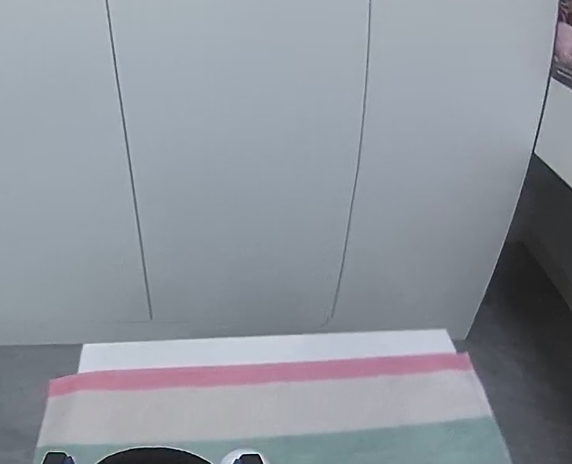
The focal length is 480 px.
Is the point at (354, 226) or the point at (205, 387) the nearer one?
the point at (205, 387)
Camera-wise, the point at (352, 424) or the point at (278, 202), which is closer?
the point at (352, 424)
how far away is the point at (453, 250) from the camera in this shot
121.7 cm
